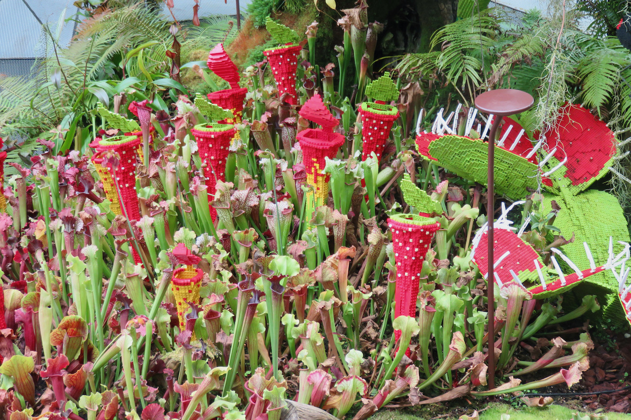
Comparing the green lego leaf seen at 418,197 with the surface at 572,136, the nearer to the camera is the green lego leaf seen at 418,197.
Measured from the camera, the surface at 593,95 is 2.30 meters away.
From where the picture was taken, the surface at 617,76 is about 2.30 meters away.
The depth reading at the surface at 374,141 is 2.56 meters.
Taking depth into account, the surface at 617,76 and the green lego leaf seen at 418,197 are 0.92 meters apart.
